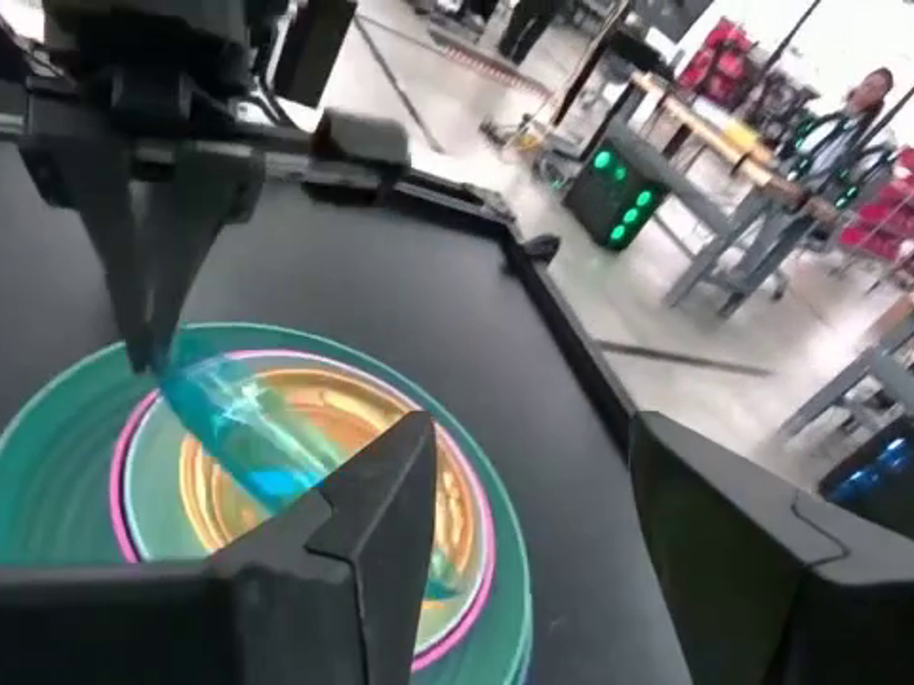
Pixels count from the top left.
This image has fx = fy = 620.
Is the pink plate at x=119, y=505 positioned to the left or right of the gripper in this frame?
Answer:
Left.
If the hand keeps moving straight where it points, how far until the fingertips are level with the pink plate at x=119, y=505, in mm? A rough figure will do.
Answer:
114 millimetres.
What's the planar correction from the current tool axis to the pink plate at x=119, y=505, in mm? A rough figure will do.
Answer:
Left: 157 millimetres / down: 97 millimetres.
